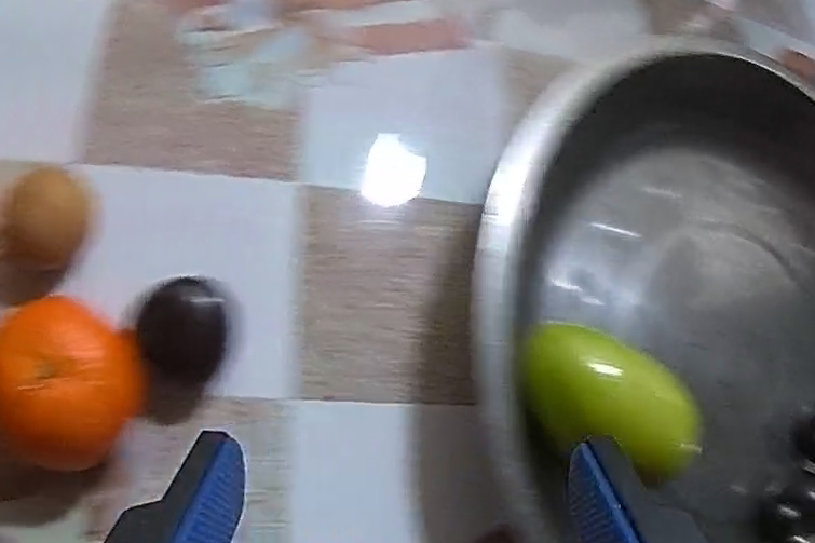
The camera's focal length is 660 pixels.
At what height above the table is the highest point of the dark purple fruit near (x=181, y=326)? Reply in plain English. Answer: Measured up from the table, the highest point of the dark purple fruit near (x=181, y=326) is at 0.019 m.
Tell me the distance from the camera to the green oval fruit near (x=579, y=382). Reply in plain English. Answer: The range from the camera to the green oval fruit near (x=579, y=382) is 0.166 m.
